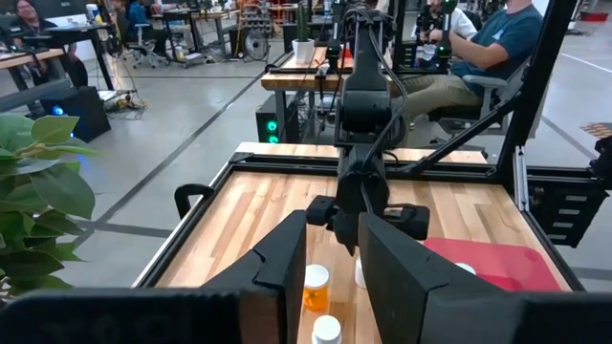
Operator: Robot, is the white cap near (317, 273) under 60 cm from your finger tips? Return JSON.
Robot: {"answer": true}
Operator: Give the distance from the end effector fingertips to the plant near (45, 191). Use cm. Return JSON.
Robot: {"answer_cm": 16.6}
